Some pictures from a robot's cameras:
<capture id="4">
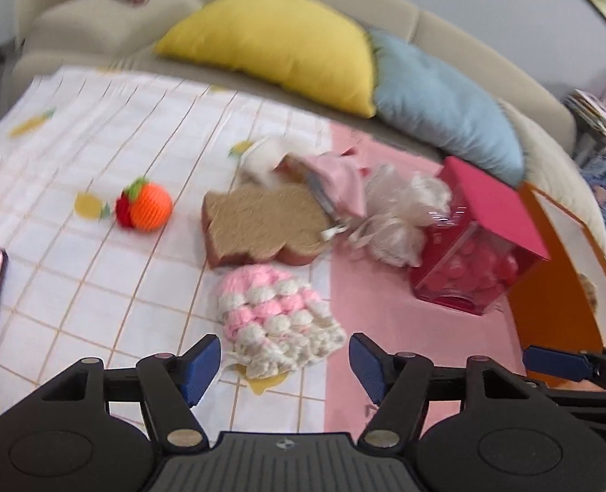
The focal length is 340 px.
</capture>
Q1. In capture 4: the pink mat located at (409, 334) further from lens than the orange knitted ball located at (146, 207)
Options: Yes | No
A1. Yes

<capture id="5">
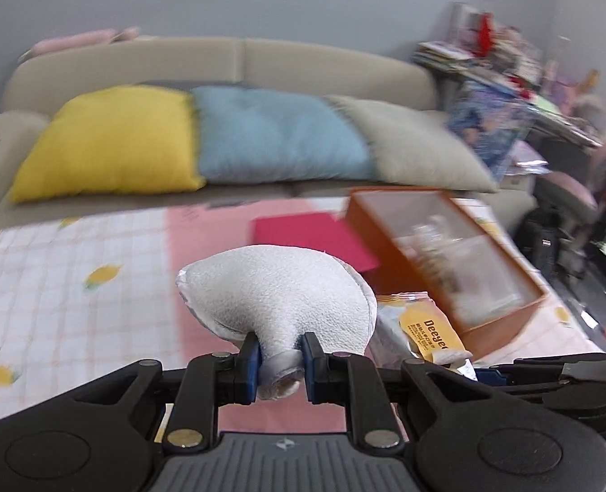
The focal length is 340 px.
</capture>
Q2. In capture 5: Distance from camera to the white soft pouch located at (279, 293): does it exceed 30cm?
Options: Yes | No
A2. No

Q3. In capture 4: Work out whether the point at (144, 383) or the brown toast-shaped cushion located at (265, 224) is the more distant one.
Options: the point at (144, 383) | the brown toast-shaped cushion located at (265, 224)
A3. the brown toast-shaped cushion located at (265, 224)

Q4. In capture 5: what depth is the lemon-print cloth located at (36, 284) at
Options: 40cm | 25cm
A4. 40cm

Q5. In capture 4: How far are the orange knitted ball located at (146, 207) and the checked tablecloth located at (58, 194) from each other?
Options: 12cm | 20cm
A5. 12cm

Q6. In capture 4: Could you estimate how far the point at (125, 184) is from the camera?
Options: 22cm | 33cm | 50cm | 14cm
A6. 33cm

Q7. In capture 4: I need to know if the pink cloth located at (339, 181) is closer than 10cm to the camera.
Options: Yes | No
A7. No

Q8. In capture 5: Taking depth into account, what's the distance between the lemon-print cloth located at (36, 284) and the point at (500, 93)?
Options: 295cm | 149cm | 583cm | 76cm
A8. 149cm

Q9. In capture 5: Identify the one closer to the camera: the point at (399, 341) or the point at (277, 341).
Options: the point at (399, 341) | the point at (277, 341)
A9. the point at (277, 341)

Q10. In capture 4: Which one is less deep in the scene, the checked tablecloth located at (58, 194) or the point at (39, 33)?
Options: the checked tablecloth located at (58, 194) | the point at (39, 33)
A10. the checked tablecloth located at (58, 194)

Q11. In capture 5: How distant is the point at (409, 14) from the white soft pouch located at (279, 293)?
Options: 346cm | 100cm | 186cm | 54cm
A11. 186cm

